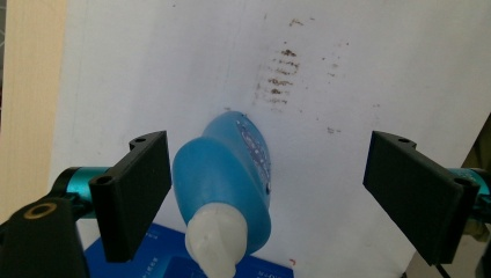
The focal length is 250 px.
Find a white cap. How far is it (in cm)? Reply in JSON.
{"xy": [217, 225], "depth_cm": 12.5}
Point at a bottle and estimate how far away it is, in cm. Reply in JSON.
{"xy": [222, 165], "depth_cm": 15.3}
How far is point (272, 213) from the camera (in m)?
0.334
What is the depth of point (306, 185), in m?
0.322
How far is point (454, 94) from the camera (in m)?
0.283
